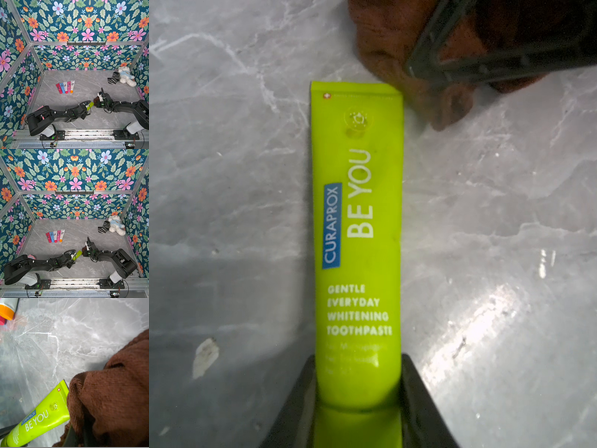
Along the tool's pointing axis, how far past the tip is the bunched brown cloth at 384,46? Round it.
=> 0.07 m.
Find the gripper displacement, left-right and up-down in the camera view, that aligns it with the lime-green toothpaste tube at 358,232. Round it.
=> 0.00 m to the left, then 0.04 m up.
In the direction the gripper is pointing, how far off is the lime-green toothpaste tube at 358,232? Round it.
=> 0.02 m.
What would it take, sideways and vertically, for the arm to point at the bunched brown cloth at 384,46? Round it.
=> 0.01 m to the right, then 0.10 m up.
